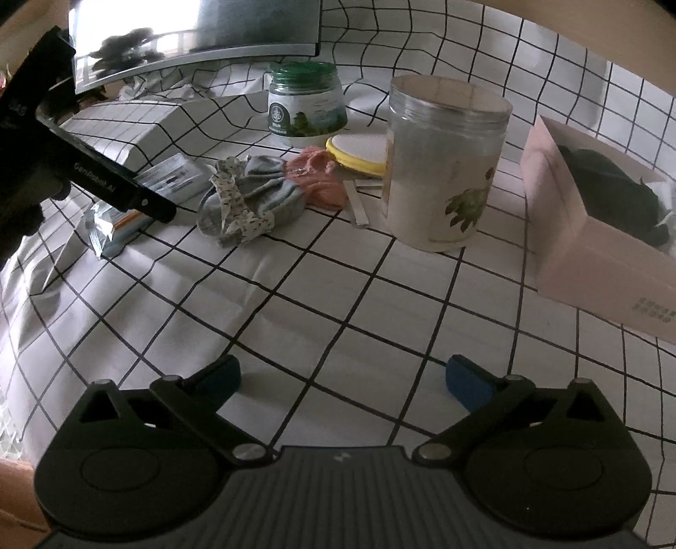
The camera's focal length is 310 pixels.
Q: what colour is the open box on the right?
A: pale pink
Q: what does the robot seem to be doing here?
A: tidying small items on a table
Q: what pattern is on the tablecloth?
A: black grid lines on white
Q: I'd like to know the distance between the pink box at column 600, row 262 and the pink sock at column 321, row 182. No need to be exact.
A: About 0.20 m.
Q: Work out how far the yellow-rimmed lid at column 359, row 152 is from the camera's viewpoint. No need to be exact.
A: Maybe 0.25 m.
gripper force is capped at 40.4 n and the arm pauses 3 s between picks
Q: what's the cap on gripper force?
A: 40.4 n
